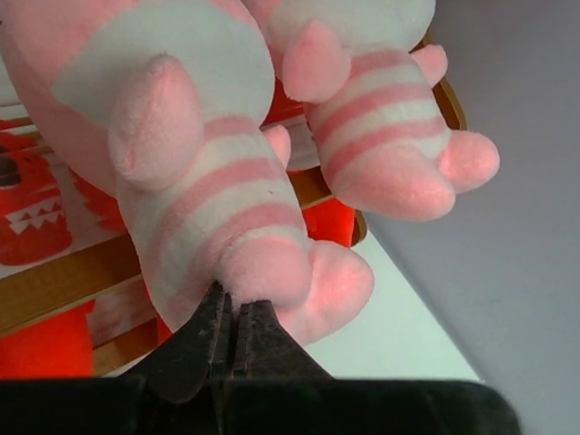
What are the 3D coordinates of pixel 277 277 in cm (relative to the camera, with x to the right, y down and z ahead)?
(-0.4, 1.7, 12.8)

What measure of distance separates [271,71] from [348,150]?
70 millimetres

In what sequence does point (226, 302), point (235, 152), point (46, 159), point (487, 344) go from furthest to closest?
point (487, 344) > point (46, 159) > point (235, 152) > point (226, 302)

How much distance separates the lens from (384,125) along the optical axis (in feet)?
0.733

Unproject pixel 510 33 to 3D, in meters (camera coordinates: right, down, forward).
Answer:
(0.146, -0.122, 0.325)

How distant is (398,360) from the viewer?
1.568ft

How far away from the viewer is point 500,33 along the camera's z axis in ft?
1.076

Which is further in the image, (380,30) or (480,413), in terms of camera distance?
(380,30)

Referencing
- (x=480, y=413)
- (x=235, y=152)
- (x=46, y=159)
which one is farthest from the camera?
(x=46, y=159)

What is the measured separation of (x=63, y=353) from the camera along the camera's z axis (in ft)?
0.788

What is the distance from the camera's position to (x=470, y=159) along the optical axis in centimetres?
25.0

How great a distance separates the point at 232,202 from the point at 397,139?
0.370 ft

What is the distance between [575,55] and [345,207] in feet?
0.595

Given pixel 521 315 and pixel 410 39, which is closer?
pixel 410 39

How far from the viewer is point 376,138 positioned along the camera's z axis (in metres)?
0.222

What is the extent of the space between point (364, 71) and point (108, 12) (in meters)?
0.130

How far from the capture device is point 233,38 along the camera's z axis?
6.11 inches

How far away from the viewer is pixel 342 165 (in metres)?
0.232

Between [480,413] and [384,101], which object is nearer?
[480,413]

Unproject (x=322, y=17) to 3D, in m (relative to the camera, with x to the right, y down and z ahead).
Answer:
(0.014, -0.088, 0.210)

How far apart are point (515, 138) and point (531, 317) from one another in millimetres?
184

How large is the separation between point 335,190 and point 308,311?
4.34 inches

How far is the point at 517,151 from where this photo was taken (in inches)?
14.38
